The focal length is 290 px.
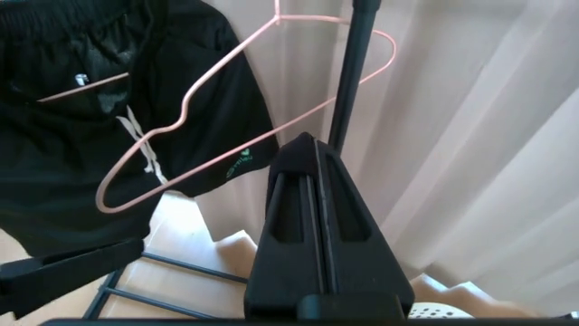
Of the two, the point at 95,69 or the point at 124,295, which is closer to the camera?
the point at 95,69

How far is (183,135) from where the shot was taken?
554mm

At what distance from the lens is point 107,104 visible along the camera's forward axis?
1.426ft

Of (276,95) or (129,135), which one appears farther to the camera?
(276,95)

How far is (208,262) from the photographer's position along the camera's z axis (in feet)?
4.220

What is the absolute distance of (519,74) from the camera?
0.506 m

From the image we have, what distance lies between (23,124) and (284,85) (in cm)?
46.2

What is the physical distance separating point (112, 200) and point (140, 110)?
187 millimetres

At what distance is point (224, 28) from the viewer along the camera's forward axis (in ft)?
1.546

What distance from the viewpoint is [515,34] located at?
17.71 inches

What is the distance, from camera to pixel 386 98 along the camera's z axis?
0.636 m

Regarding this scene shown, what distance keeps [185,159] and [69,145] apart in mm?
197

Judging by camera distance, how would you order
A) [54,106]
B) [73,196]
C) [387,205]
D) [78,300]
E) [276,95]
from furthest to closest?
1. [78,300]
2. [387,205]
3. [276,95]
4. [73,196]
5. [54,106]

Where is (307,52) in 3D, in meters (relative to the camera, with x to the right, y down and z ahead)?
(0.032, -0.213, 0.564)

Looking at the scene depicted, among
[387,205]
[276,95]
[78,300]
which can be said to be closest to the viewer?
[276,95]

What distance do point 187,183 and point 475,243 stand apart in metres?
0.882

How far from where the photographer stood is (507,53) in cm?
47.5

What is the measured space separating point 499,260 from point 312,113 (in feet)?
2.791

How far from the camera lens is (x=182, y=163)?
583mm

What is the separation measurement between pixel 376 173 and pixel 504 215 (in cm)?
35.1

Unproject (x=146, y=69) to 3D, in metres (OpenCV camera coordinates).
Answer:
(-0.214, -0.141, 0.432)

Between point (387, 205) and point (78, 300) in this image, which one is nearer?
point (387, 205)

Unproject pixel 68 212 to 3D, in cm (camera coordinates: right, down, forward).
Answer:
(-37.9, 8.2, 49.3)
